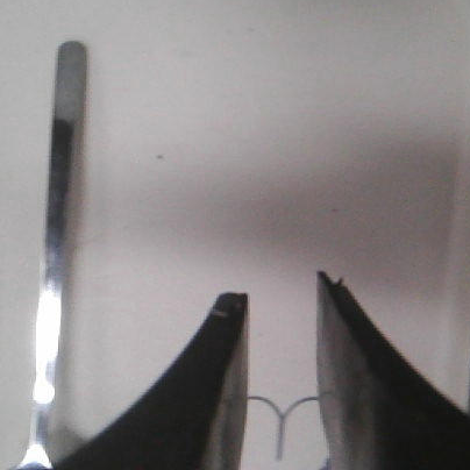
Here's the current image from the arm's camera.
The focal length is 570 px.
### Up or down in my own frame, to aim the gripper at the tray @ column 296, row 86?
up

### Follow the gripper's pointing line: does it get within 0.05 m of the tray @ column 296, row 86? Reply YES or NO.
YES

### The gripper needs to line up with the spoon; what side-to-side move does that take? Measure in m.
0.073 m to the left

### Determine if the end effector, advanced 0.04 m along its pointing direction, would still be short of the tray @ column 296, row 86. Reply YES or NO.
YES

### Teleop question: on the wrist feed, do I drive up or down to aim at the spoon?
up

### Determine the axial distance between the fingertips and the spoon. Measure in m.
0.099 m

